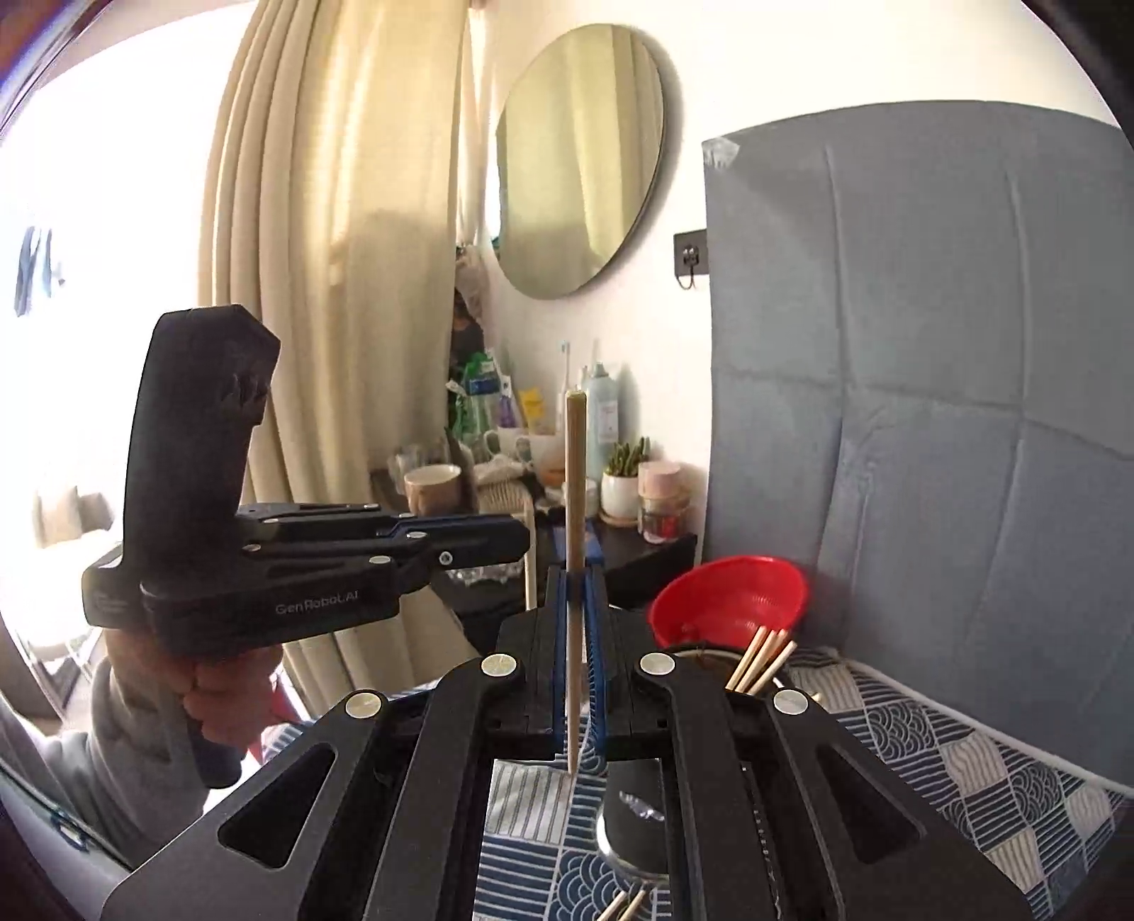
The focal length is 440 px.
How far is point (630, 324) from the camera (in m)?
0.631
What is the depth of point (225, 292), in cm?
60.6
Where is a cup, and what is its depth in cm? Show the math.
Location: (431, 487)
Opposite edges: (405, 490), (460, 490)
Span in pixels = 460 − 405 = 55 px
True span ≈ 8.7 cm
Depth = focal length × true span ÷ span in pixels = 440 × 8.7 ÷ 55 = 69.6 cm
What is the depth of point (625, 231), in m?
0.565
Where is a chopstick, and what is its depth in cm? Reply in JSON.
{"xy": [758, 637], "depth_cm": 23.1}
